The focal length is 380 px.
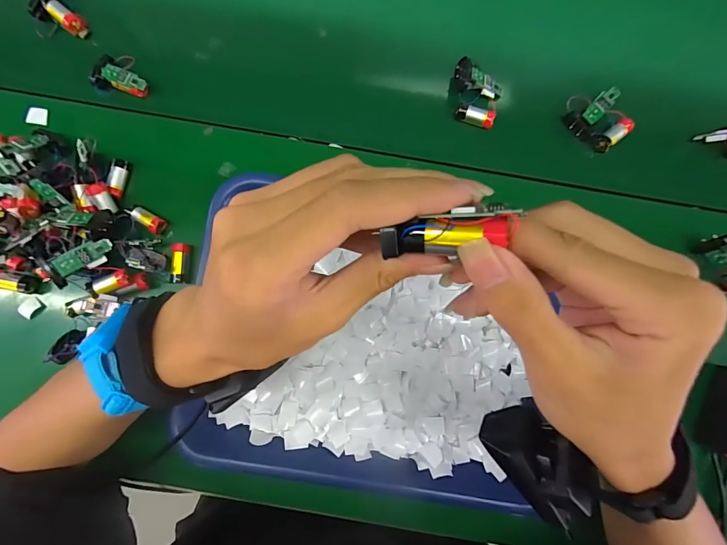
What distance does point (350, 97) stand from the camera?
596 millimetres

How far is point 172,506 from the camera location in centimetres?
42.3

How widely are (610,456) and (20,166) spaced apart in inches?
17.29

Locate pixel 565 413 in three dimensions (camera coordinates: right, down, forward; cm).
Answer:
(8.1, 5.6, 15.3)

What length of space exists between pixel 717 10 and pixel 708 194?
8.22 inches

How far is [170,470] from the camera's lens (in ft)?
1.052

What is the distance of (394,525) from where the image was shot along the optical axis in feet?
1.175

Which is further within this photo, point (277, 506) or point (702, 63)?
point (702, 63)

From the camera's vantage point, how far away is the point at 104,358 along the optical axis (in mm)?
207

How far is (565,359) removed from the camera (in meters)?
0.136

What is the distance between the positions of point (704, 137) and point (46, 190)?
1.994ft

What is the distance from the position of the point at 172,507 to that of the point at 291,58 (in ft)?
1.951

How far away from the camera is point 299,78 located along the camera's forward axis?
569mm

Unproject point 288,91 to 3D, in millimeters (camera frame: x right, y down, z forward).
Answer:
(-111, -266, 561)

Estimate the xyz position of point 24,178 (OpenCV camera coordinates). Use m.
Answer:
(-0.276, -0.077, 0.311)

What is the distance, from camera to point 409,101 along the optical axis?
2.041ft

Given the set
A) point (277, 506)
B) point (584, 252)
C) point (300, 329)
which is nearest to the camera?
point (584, 252)

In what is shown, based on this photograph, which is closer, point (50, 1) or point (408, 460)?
point (408, 460)

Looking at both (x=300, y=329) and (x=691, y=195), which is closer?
(x=300, y=329)

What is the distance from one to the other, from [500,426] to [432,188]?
5.95 inches

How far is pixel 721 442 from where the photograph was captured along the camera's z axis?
33.2cm

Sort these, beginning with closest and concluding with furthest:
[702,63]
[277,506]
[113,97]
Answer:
[277,506] → [113,97] → [702,63]

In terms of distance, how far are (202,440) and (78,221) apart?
0.214 metres
